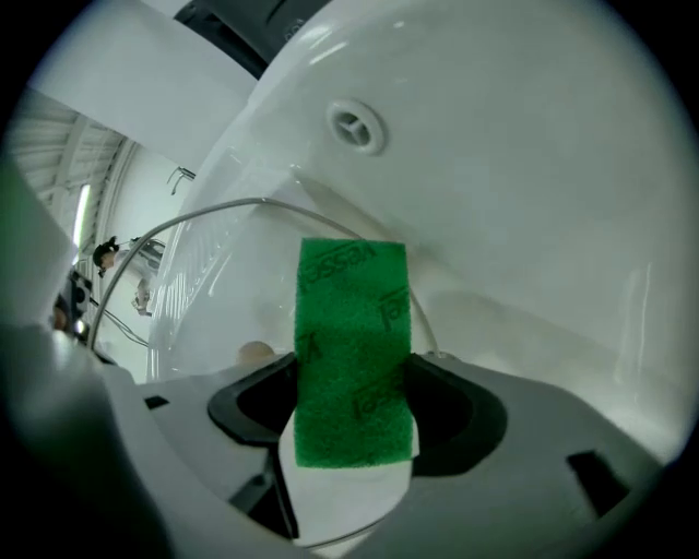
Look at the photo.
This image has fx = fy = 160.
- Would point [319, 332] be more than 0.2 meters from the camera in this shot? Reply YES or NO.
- NO
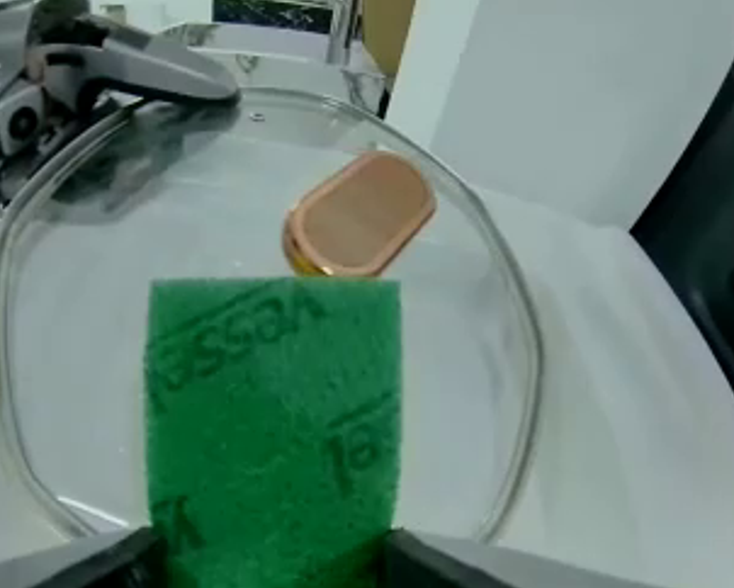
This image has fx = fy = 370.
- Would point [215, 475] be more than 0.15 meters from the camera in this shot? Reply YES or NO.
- NO
